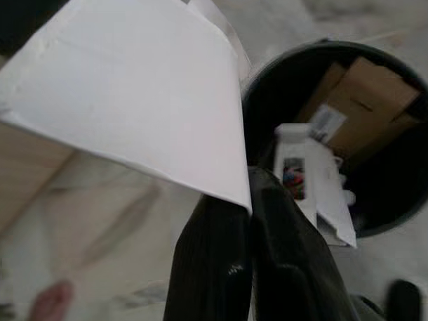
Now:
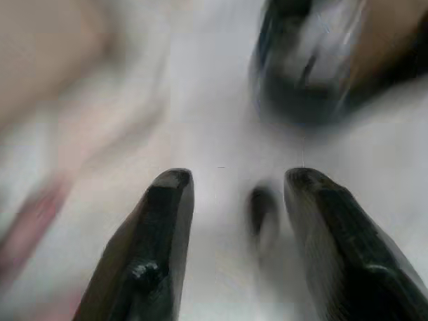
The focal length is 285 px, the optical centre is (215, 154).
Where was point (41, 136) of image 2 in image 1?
[44, 230]
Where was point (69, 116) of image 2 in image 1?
[68, 207]
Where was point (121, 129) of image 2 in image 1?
[119, 213]
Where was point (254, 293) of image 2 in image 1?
out of view
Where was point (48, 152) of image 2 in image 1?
[53, 245]
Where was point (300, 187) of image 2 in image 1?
on the gripper
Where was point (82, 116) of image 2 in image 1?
[80, 205]
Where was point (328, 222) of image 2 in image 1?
on the gripper
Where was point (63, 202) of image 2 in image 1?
[72, 294]
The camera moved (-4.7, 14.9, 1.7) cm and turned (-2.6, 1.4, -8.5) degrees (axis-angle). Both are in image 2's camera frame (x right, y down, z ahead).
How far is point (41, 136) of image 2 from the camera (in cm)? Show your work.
Same point in image 1: (44, 230)
Lens distortion: small
Corrected for the turn = (44, 230) rotated by (2.6, -1.4, 8.5) degrees = (27, 191)
Disparity in y = 191 - 136 = 55 px
Pixels from centre = 191 - 154 = 37 px
Depth = (focal length × move down - pixels from centre × move ahead) / disparity = (285 × 14.9 - 37 × 1.7) / 55 = (4246.5 - 62.9) / 55 = 4183.6 / 55 = 76.1 cm
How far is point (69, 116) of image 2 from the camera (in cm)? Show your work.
Same point in image 1: (68, 207)
Lens distortion: small
Corrected for the turn = (68, 207) rotated by (2.6, -1.4, 8.5) degrees = (55, 171)
Disparity in y = 171 - 116 = 55 px
Pixels from centre = 171 - 154 = 17 px
Depth = (focal length × move down - pixels from centre × move ahead) / disparity = (285 × 14.9 - 17 × 1.7) / 55 = (4246.5 - 28.9) / 55 = 4217.6 / 55 = 76.7 cm
